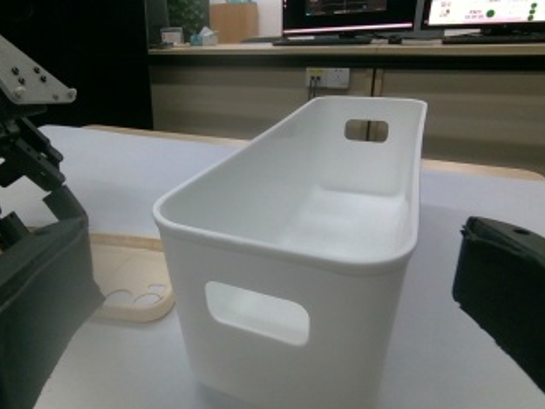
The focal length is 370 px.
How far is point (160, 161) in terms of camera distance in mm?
478

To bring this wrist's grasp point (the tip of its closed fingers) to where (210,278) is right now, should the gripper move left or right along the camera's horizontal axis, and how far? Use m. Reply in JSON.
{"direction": "left", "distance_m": 0.022}

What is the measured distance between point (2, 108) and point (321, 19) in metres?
1.765

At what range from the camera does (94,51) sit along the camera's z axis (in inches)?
56.31

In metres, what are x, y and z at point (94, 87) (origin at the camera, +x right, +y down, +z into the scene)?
(-0.758, -0.497, 1.507)

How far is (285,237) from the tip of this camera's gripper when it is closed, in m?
0.192

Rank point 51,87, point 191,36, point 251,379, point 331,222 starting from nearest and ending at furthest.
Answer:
point 251,379 → point 51,87 → point 331,222 → point 191,36

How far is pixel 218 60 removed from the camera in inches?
50.59

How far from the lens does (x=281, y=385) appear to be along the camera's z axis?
15.5 cm

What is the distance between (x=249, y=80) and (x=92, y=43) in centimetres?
65.8

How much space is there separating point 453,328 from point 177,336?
16.2 centimetres

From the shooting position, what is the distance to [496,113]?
137.8 cm

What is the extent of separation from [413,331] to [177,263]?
0.500 ft

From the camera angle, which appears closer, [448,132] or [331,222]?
[331,222]

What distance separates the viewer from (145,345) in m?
0.204

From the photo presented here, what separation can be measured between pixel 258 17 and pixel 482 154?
12.079 ft

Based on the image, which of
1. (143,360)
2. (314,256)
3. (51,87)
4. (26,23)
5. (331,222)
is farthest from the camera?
(26,23)

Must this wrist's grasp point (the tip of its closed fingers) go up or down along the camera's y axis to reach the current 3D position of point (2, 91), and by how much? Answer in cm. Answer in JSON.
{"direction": "up", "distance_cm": 8.4}

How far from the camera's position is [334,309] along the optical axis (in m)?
0.123

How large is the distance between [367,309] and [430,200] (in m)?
0.285

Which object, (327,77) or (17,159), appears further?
(327,77)

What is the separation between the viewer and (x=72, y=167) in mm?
463

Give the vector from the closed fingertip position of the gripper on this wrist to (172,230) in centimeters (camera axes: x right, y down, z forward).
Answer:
(-3.6, 0.4, 2.2)

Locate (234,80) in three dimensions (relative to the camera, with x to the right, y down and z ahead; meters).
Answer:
(-0.174, -0.554, 1.649)

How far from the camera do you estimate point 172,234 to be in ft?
0.445

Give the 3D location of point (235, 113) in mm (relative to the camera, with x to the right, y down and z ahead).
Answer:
(-173, -423, 1713)

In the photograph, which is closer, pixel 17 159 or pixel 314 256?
pixel 314 256
